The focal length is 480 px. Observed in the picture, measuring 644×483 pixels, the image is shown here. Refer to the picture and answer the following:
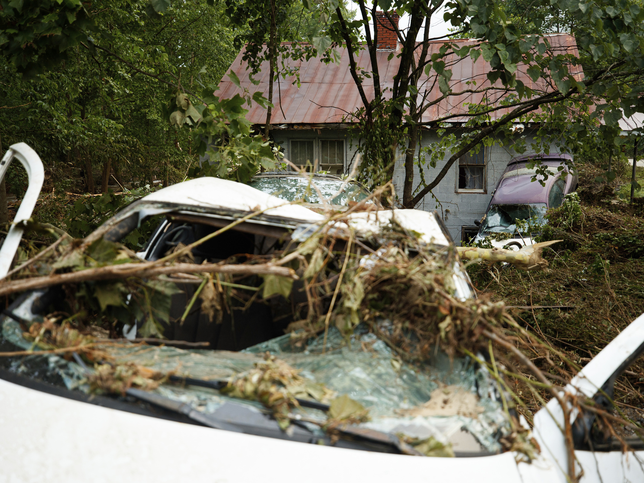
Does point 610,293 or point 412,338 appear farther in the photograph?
point 610,293

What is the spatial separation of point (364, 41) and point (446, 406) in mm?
7195

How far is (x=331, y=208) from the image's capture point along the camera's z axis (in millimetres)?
2121

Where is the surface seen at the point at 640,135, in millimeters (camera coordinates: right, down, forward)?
(3324, -1107, 4959)

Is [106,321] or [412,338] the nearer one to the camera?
[412,338]

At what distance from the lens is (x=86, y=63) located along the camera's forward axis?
11.2 metres

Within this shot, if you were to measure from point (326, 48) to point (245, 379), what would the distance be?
10.1 feet

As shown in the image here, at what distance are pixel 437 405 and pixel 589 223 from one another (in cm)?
681

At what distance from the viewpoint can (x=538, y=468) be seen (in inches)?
57.1

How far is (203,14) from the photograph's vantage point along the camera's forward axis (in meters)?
18.5

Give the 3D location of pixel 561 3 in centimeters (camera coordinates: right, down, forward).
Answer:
(181, -179, 360)

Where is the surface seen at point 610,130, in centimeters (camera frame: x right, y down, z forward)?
(294, -113, 485)

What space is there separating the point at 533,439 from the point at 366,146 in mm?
5684

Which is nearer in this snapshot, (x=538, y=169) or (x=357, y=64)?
(x=538, y=169)

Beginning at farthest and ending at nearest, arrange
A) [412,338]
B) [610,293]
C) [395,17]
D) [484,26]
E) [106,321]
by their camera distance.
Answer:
[395,17], [610,293], [484,26], [106,321], [412,338]

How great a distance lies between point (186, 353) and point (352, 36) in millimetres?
6096

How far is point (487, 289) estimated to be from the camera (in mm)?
5486

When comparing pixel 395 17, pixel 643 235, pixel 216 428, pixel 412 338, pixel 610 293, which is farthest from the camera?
pixel 395 17

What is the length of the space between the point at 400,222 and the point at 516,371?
76cm

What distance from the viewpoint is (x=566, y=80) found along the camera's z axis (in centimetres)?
409

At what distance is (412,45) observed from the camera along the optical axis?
628cm

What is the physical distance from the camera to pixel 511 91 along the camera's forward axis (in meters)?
6.73

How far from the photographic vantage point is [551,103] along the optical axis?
653 cm
